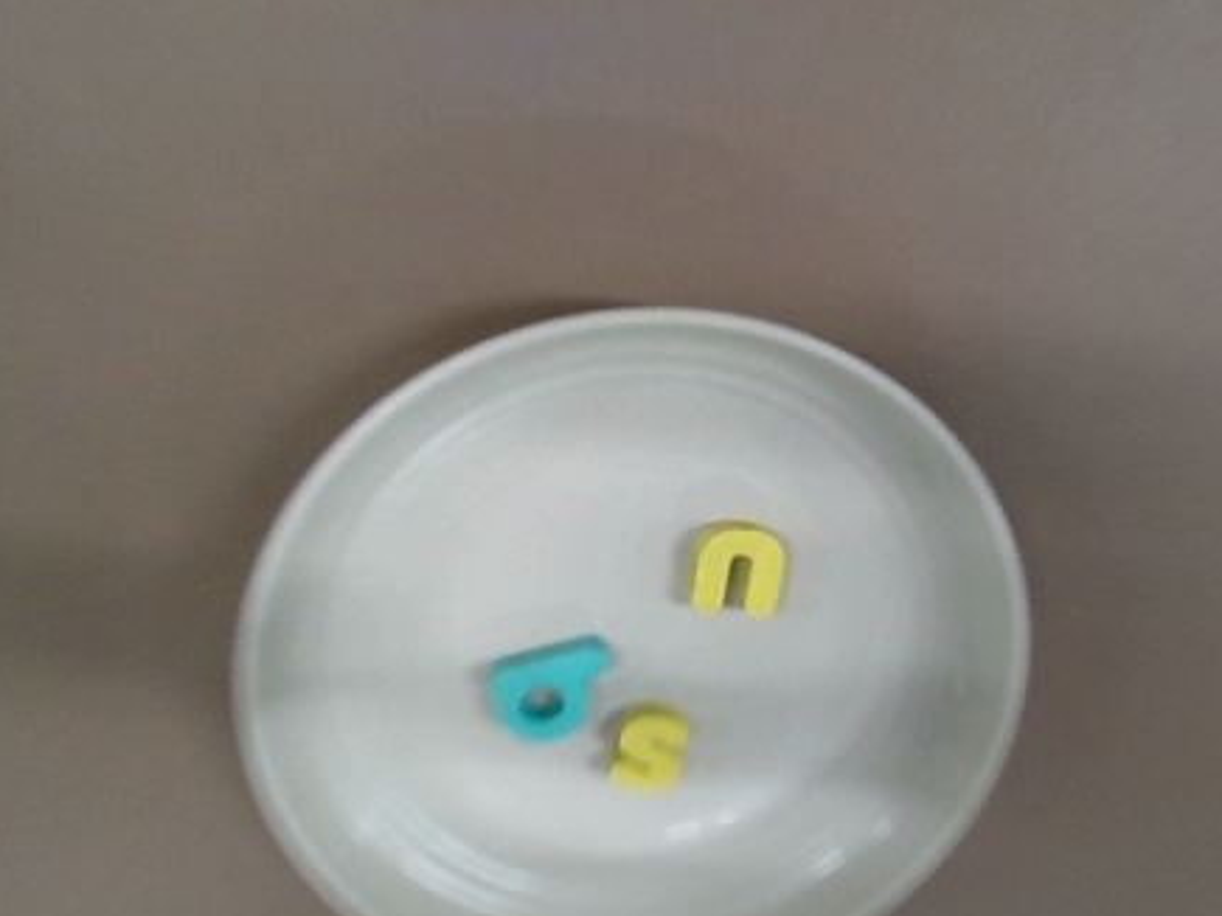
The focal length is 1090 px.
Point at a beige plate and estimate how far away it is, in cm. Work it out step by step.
Position in the image: (380, 493)
Opposite edges: (234, 658), (1026, 658)
Span in pixels = 1026 - 234 = 792 px
Physical span ≈ 19.6 cm
Distance = focal length * physical span / span in pixels = 1090 * 19.6 / 792 = 27.0 cm
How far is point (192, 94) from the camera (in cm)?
22.9
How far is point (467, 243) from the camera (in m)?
0.249
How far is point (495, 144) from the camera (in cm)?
24.1
